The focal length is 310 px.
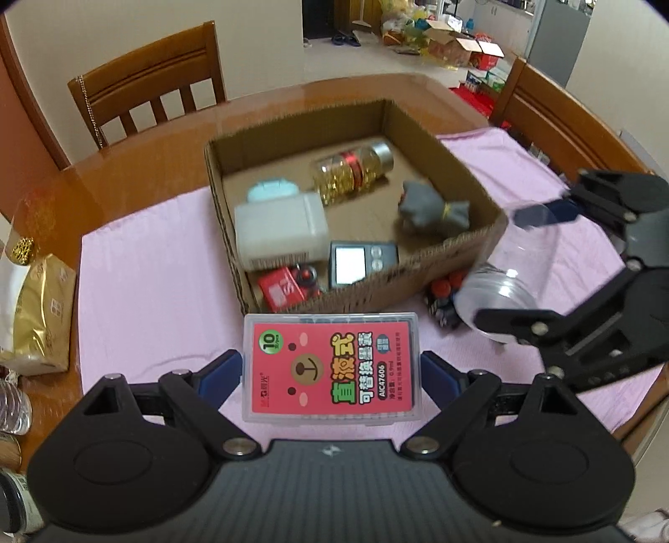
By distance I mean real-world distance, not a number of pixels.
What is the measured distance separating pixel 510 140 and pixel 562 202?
380 millimetres

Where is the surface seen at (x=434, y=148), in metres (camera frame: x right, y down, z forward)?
(0.122, -0.156, 0.327)

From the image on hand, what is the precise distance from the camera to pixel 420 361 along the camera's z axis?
0.453 ft

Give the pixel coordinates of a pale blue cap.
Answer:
(272, 190)

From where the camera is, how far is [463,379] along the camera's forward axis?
0.102 metres

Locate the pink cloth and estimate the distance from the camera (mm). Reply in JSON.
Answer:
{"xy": [159, 292], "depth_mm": 302}

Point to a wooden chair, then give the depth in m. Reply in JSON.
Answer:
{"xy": [146, 87], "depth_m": 0.550}

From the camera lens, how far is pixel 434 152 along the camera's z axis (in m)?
0.332

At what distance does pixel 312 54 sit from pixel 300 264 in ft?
9.956

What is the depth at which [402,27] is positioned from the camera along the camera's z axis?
2542 mm

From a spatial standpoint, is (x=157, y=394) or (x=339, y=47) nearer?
(x=157, y=394)

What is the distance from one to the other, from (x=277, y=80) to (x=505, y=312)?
7.292ft

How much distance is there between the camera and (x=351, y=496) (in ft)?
0.150

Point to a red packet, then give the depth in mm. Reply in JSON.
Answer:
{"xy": [281, 288], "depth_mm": 261}

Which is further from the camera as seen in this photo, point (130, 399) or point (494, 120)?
point (494, 120)

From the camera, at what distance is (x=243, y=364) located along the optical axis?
5.47 inches

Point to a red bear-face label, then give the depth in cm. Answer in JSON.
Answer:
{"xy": [330, 368], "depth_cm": 13.8}

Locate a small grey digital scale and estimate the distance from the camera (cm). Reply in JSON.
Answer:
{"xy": [361, 265], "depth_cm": 29.7}

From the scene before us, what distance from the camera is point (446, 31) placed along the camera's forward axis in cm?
223.5

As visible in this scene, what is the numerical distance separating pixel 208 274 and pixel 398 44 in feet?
11.607

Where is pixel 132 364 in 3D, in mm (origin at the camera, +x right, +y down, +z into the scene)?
(-200, 84, 262)

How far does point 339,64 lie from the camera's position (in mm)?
2265

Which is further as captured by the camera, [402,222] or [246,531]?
[402,222]
